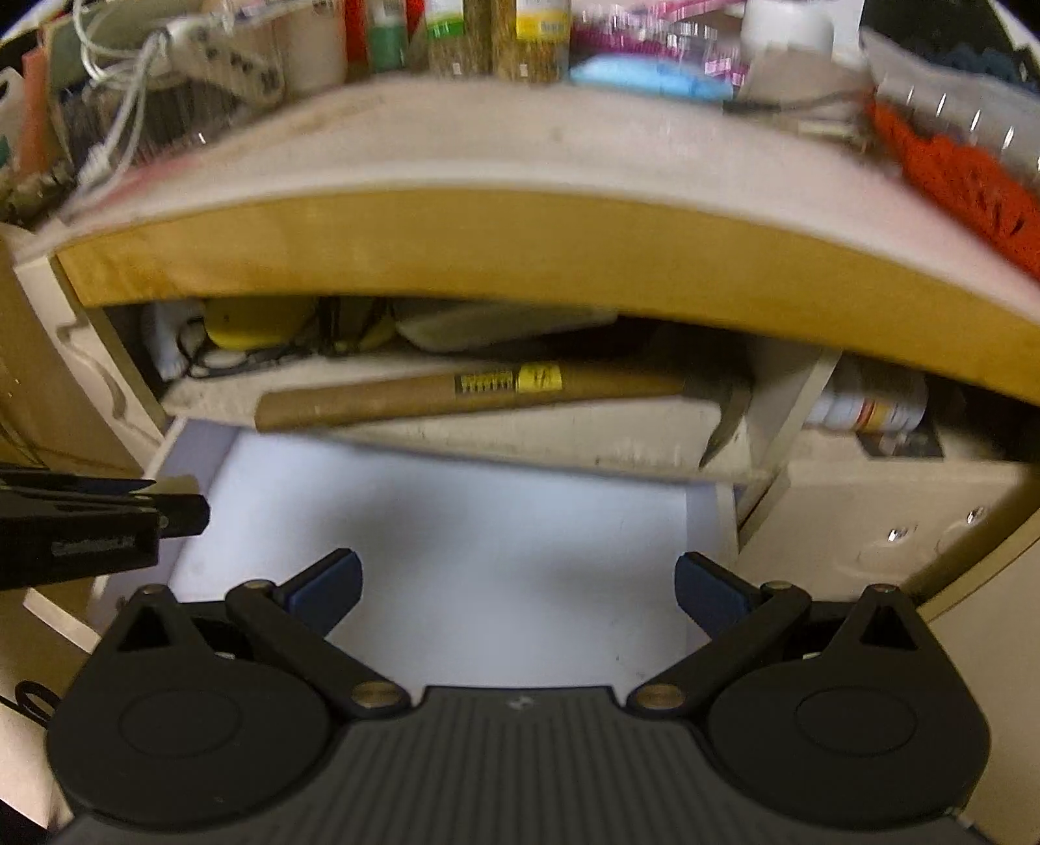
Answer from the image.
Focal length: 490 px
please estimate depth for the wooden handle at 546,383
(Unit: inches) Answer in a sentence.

The wooden handle at 546,383 lies at roughly 11.8 in from the camera.

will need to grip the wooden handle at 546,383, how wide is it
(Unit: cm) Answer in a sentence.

In reality, the wooden handle at 546,383 is 2.5 cm wide.

